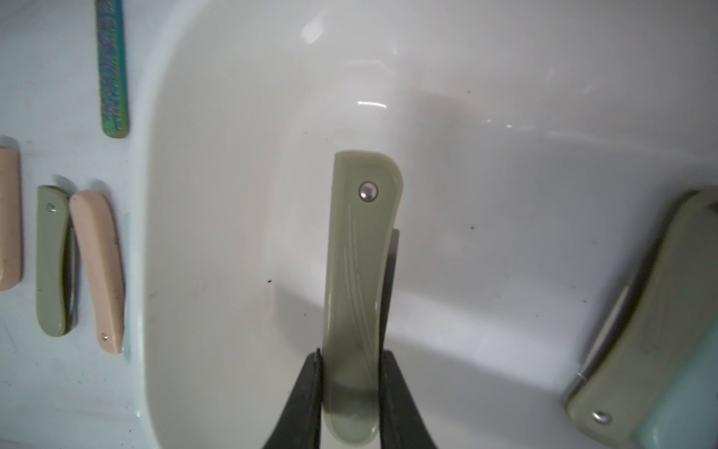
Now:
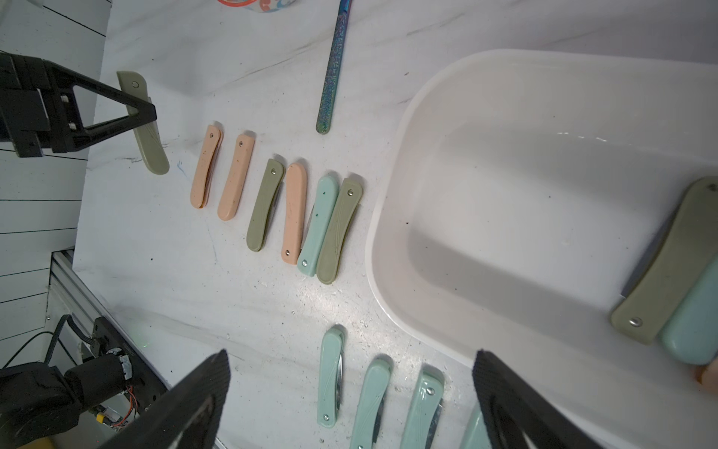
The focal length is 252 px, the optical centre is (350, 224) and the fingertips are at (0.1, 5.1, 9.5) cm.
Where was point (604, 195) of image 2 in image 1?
[551, 220]
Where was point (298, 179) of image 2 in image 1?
[88, 219]
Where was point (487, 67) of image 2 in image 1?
out of view
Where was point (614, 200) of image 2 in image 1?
[565, 227]
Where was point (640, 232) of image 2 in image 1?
[601, 275]
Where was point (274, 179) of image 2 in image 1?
[56, 220]
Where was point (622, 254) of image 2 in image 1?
[577, 310]
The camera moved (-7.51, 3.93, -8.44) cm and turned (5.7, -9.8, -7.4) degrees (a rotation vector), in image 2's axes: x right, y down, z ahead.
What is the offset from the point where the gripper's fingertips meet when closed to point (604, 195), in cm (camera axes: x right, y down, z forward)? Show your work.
Match in image 1: (551, 220)
Lens distortion: small
With the camera's turn undone = (551, 220) rotated by (-5.7, 9.8, 7.4) degrees = (633, 281)
Shift in y = 281 − 195 = 86 px
Pixels from centre = 281 − 224 = 57 px
Depth = (focal length × move down − pixels from centre × move ahead) / shift = (252 × 3.93 − 57 × (-8.44)) / 86 = (990.36 − (-481.08)) / 86 = 1471.44 / 86 = 17.1 cm
Right of the camera ≈ 17.4 cm
Down from the camera ≈ -1.8 cm
Offset = (right, down, depth) − fingertips = (17.4, -1.8, 17.1) − (0.1, 5.1, 9.5) = (17.3, -6.9, 7.6) cm
If I closed now, would that point be between the fingertips? no
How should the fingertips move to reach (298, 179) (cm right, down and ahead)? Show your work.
Match in image 1: (88, 219)
Lens distortion: small
With the camera's turn undone = (88, 219) rotated by (-5.7, 9.8, 7.4) degrees = (166, 217)
Shift in x = 166 − 298 = -132 px
Pixels from centre = 166 − 350 = -184 px
Depth = (focal length × move right − pixels from centre × move ahead) / shift = (252 × (-7.51) − (-184) × (-8.44)) / (-132) = (-1892.52 − 1552.96) / (-132) = -3445.48 / (-132) = 26.1 cm
Right of the camera ≈ -5.4 cm
Down from the camera ≈ -4.4 cm
Offset = (right, down, depth) − fingertips = (-5.4, -4.4, 26.1) − (0.1, 5.1, 9.5) = (-5.5, -9.5, 16.6) cm
If I closed now, would that point be between the fingertips? no
